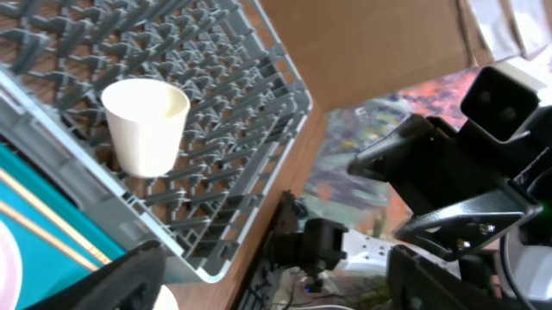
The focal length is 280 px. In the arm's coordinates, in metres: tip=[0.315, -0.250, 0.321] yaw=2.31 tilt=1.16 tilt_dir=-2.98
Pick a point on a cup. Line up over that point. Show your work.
Cup: pixel (145, 125)
Where the gripper would land: (23, 267)
Gap right in the image ≈ 0.023 m
Gap up in the image ≈ 0.121 m
Image right, in the arm's axes = (cos(yaw), sin(yaw)) = (cos(2.31), sin(2.31)) = (-0.674, 0.739)
Image up, in the arm's axes = (-sin(yaw), cos(yaw)) = (-0.739, -0.674)
Move = gap right × image right + gap up × image up = 0.023 × (-0.674, 0.739) + 0.121 × (-0.739, -0.674) = (-0.105, -0.065) m
Goal = tip + move = (0.315, -0.250) + (-0.105, -0.065) = (0.210, -0.315) m
Distance to move = √((-0.105)² + (-0.065)²) = 0.123 m
Lined up before the move (within 0.02 m)? 0.123 ≥ 0.02, so no
